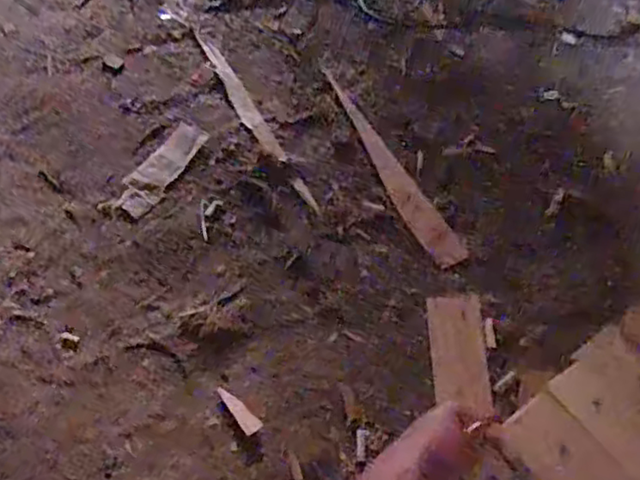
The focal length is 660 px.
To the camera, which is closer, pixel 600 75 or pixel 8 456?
pixel 8 456

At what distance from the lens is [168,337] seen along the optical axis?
2.214 ft

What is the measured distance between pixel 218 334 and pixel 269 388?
79mm

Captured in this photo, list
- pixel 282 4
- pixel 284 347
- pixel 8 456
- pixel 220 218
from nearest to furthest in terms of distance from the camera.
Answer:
pixel 8 456
pixel 284 347
pixel 220 218
pixel 282 4

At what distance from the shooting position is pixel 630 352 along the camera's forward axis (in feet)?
1.220

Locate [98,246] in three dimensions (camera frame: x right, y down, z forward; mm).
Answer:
(-247, 7, 718)

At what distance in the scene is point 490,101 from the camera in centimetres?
85.5

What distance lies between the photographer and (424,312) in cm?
70.5

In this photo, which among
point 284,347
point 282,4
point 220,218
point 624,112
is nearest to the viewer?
point 284,347

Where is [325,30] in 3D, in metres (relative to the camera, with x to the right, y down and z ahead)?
(0.007, -0.290, 0.916)

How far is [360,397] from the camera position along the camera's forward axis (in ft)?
2.155

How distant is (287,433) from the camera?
634mm

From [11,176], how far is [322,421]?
450 mm

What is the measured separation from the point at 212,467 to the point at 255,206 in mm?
301

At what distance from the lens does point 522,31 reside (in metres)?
0.908

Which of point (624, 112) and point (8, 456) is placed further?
point (624, 112)

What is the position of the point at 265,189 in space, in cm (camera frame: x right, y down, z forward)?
(-6.4, -6.0, 77.6)

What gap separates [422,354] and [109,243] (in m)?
0.360

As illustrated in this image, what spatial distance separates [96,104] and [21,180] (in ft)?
0.459

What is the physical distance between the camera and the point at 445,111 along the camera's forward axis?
2.790 ft

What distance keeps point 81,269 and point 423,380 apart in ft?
1.245

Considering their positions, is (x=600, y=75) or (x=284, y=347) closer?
(x=284, y=347)

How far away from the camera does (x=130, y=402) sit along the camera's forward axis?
62.2cm
